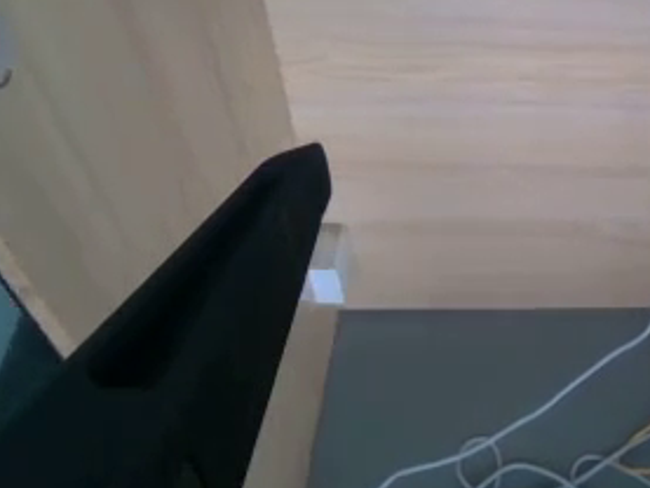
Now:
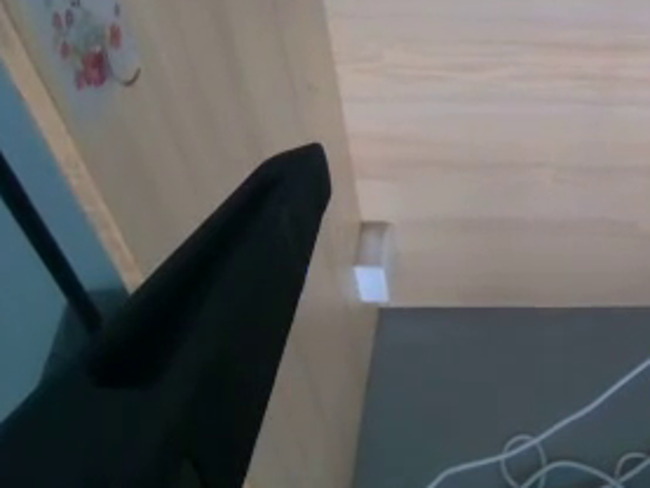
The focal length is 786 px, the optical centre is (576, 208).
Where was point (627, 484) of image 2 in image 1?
[582, 486]
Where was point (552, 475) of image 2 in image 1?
[507, 477]
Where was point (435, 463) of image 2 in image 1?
[389, 465]
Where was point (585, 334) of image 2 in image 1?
[544, 335]
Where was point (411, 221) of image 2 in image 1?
[365, 223]
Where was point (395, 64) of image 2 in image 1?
[339, 65]
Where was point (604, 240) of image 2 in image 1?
[561, 241]
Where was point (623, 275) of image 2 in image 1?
[582, 276]
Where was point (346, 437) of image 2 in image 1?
[296, 439]
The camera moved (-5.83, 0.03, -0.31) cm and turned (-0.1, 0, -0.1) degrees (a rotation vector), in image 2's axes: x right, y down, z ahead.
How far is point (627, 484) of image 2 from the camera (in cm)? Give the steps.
Same point in image 1: (582, 486)
Lens distortion: small
Corrected for the turn = (582, 486) rotated by (0.1, 0, 0.1) degrees = (582, 484)
Parallax in x = 582 - 627 = -45 px
Pixels from centre = 582 - 576 = 6 px
Depth = (focal length × move right - pixels from centre × move ahead) / parallax = (786 × (-5.83) - 6 × (-0.31)) / (-45) = (-4582.38 - (-1.86)) / (-45) = -4580.52 / (-45) = 101.8 cm
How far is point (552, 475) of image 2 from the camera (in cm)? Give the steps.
Same point in image 1: (507, 477)
Lens distortion: small
Corrected for the turn = (507, 477) rotated by (0.1, 0, 0.1) degrees = (507, 475)
Parallax in x = 507 - 552 = -45 px
Pixels from centre = 507 - 576 = -69 px
Depth = (focal length × move right - pixels from centre × move ahead) / parallax = (786 × (-5.83) - (-69) × (-0.31)) / (-45) = (-4582.38 - 21.39) / (-45) = -4603.77 / (-45) = 102.3 cm
